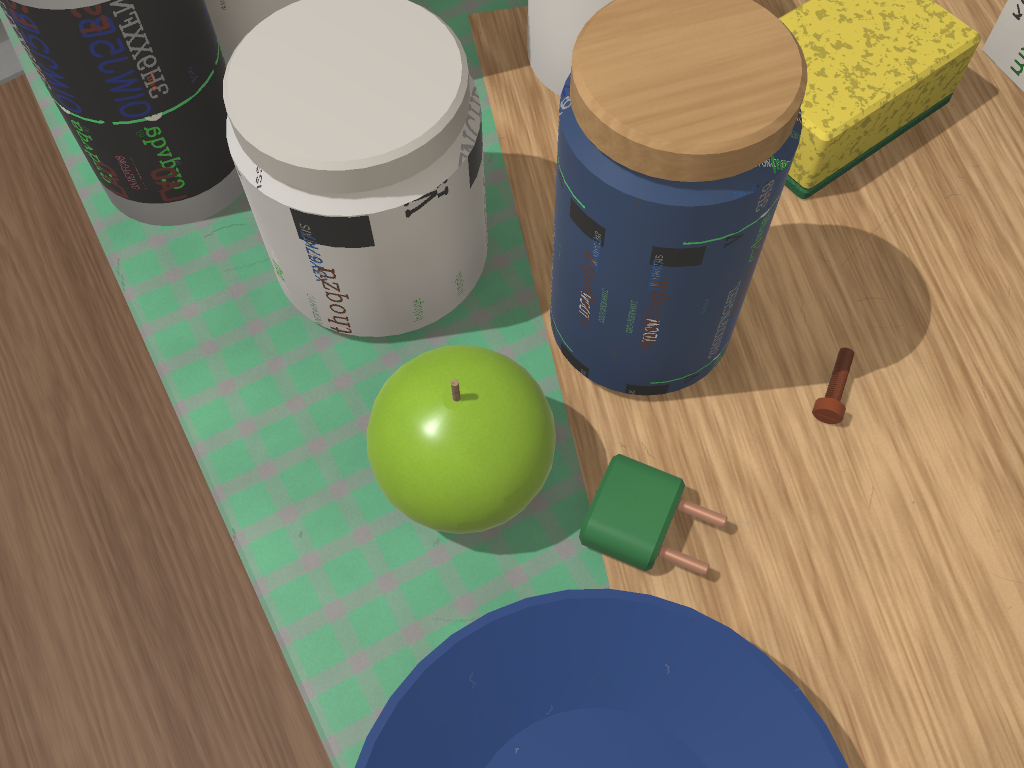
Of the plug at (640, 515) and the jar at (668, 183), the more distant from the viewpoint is the plug.
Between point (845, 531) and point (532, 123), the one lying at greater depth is point (532, 123).
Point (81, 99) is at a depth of 36.3cm.
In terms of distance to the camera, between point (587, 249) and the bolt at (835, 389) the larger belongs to the bolt at (835, 389).
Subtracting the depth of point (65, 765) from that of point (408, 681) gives -58.6cm.
